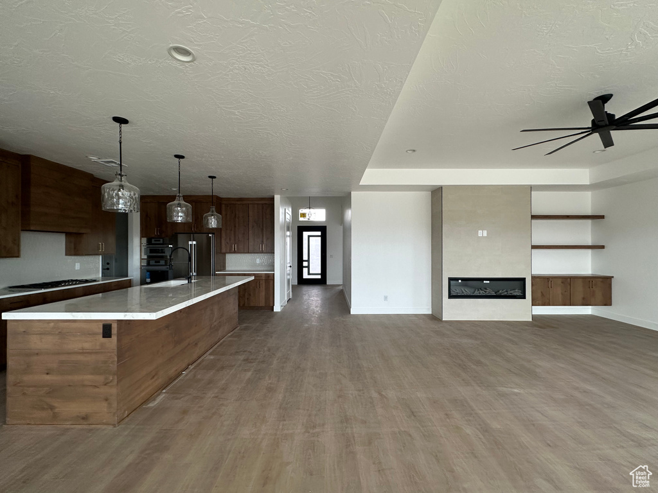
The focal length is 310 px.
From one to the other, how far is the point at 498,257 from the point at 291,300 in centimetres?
486

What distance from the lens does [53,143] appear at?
3332 mm

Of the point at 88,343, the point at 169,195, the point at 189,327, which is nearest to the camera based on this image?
the point at 88,343

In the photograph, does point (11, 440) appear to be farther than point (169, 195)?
No

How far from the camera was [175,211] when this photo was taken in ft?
11.6

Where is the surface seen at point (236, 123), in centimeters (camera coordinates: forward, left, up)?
(276, 82, 109)

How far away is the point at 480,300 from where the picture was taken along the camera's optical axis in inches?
219

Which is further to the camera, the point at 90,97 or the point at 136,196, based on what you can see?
the point at 136,196

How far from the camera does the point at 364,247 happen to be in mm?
6215

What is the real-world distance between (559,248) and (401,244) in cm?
300

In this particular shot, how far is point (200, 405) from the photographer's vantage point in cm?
257

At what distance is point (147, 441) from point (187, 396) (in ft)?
2.15

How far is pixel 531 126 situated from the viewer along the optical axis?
343cm

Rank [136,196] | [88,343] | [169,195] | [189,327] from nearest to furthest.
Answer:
[88,343]
[136,196]
[189,327]
[169,195]

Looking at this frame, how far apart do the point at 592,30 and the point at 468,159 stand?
9.70 ft

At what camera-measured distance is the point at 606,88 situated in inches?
102

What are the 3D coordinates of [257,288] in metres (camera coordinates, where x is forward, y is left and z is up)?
(6.68, 1.52, -0.90)

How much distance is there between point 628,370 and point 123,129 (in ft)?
18.6

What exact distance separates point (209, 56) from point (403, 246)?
5037 millimetres

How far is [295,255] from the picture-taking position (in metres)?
11.4

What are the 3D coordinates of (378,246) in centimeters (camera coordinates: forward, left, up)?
(620, -98, 1)

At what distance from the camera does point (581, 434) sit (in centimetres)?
216

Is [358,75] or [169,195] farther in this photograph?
[169,195]
